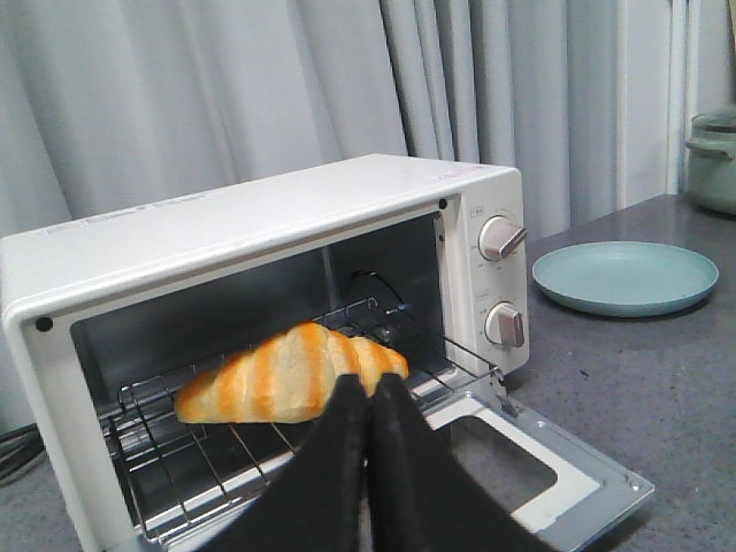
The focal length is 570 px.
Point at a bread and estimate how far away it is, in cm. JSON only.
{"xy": [282, 380], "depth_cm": 36.1}
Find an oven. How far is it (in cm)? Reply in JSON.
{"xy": [397, 252], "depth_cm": 47.9}
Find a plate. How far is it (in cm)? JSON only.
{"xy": [610, 278], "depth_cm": 68.2}
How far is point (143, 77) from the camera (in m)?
0.551
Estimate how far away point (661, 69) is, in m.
0.916
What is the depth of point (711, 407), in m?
0.445
